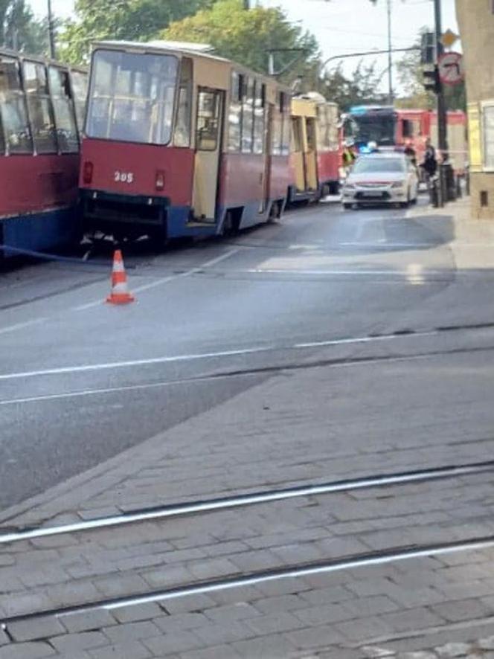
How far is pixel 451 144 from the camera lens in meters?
64.2

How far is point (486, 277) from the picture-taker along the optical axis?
2028 centimetres

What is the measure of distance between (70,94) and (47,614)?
20.8 metres

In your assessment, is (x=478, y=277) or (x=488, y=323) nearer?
(x=488, y=323)

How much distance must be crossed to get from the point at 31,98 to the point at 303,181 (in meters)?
21.9

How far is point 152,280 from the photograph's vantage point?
68.0 feet

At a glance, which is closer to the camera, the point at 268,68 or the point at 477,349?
the point at 477,349

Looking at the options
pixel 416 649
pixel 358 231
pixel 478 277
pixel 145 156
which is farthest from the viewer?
pixel 358 231

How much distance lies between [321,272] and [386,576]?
15757mm

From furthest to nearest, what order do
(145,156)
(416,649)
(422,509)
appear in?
(145,156) > (422,509) > (416,649)

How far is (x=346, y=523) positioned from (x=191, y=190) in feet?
60.5

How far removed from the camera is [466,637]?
531 centimetres

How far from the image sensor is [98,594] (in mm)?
6051

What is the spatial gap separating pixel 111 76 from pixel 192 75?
4.45 feet

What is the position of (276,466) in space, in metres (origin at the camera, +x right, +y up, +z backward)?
(0.17, -0.78, -8.44)

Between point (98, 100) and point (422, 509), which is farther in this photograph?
point (98, 100)

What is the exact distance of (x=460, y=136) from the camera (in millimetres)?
65812

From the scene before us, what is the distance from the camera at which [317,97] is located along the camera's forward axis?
156ft

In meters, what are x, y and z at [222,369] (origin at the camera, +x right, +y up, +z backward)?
(-0.21, -0.34, -12.47)

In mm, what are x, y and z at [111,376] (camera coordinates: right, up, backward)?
(-1108, -386, -12047)

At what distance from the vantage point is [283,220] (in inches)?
1443

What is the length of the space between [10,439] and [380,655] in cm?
478

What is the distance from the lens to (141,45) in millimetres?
24781
